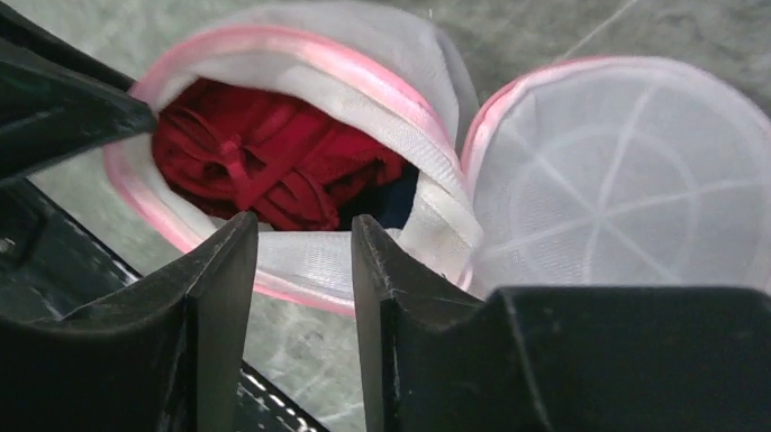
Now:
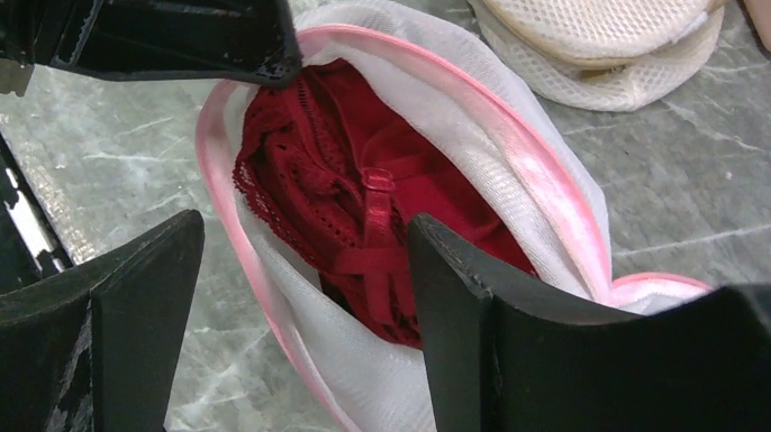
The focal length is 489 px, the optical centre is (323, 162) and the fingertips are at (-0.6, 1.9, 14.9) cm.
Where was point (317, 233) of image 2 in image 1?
[217, 200]
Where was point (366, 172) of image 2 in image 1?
[222, 146]
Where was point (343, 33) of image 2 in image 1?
[176, 62]
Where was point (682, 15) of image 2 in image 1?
out of view
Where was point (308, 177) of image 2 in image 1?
[192, 172]
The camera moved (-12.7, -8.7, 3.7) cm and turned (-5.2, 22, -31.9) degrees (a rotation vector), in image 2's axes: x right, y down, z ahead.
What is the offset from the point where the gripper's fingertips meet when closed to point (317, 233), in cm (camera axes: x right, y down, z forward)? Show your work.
Same point in image 1: (217, 200)
Lens distortion: small
Without the rotation = (217, 200) rotated by (5.2, -22, 31.9) degrees = (9, 29)
Shift in x = 9 − 317 = -308 px
Pixels from centre = 9 − 323 = -314 px
Depth = (focal length × move right − pixels from centre × move ahead) ÷ shift = (489 × (-12.7) − (-314) × 3.7) ÷ (-308) = (-6210.3 − (-1161.8)) ÷ (-308) = -5048.5 ÷ (-308) = 16.4 cm
Right of the camera = (x − centre x) × depth ÷ focal length = (317 − 323) × 16.4 ÷ 489 = -0.2 cm
Down from the camera = (y − centre y) × depth ÷ focal length = (233 − 162) × 16.4 ÷ 489 = 2.4 cm
From the fingertips = (right, down, depth) − fingertips = (-0.2, 2.4, 16.4) − (-0.6, 1.9, 14.9) = (0.4, 0.5, 1.5) cm
Between the fingers? maybe
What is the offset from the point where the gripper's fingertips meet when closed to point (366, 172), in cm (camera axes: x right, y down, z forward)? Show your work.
Same point in image 1: (222, 146)
Lens distortion: small
Without the rotation = (222, 146) rotated by (5.2, -22, 31.9) degrees = (49, -21)
Shift in x = 49 − 366 = -317 px
Pixels from centre = 49 − 323 = -274 px
Depth = (focal length × move right − pixels from centre × move ahead) ÷ shift = (489 × (-12.7) − (-274) × 3.7) ÷ (-317) = (-6210.3 − (-1013.8)) ÷ (-317) = -5196.5 ÷ (-317) = 16.4 cm
Right of the camera = (x − centre x) × depth ÷ focal length = (366 − 323) × 16.4 ÷ 489 = 1.4 cm
Down from the camera = (y − centre y) × depth ÷ focal length = (172 − 162) × 16.4 ÷ 489 = 0.3 cm
From the fingertips = (right, down, depth) − fingertips = (1.4, 0.3, 16.4) − (-0.6, 1.9, 14.9) = (2.0, -1.6, 1.5) cm
Between the fingers? no
